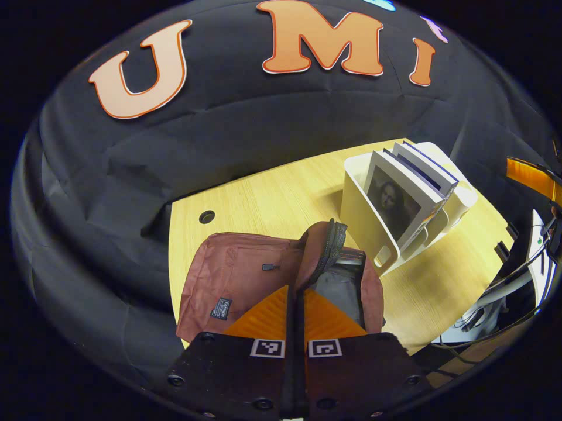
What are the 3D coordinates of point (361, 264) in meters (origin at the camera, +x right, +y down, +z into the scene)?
(0.161, 0.122, 0.338)

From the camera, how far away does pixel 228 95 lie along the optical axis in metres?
0.363

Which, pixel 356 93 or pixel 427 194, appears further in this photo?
pixel 356 93

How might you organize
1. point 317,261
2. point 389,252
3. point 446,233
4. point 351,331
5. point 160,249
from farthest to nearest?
point 160,249, point 446,233, point 389,252, point 317,261, point 351,331

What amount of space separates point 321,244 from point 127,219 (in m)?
0.647

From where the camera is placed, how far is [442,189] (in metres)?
0.251

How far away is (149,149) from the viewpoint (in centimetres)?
41.2

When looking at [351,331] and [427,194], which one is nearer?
[351,331]

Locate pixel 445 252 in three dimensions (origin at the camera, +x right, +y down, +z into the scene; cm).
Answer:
(45.6, 12.9, 35.8)

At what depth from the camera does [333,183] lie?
593 millimetres

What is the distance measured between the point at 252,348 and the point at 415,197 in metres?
0.301

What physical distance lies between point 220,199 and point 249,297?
0.408 metres

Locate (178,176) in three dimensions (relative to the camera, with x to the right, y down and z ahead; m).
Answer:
(-0.329, -0.124, 0.534)

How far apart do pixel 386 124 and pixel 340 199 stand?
1.452 ft

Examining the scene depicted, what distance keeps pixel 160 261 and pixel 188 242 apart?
0.208m

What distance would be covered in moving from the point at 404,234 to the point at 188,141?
57.0 centimetres

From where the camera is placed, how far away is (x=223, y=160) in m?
0.549

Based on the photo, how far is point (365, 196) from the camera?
13.06 inches

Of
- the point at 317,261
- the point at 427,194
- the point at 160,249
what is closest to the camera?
the point at 317,261

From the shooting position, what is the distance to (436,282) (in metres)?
0.315

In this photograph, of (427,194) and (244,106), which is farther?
(244,106)

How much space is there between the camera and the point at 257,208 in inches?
22.15

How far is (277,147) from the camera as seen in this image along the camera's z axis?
1.896ft
